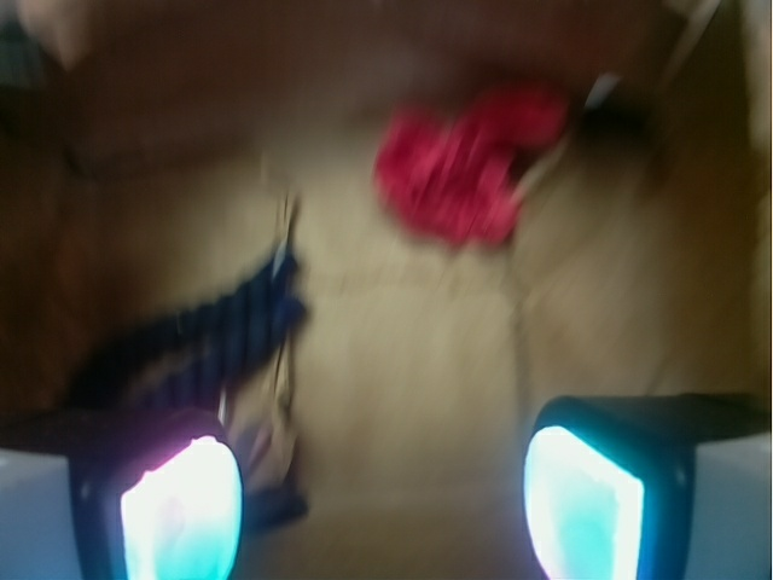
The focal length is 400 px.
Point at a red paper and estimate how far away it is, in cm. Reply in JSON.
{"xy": [465, 174], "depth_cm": 15.7}
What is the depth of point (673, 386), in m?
0.17
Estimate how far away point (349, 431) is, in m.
0.17
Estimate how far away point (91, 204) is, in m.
0.18
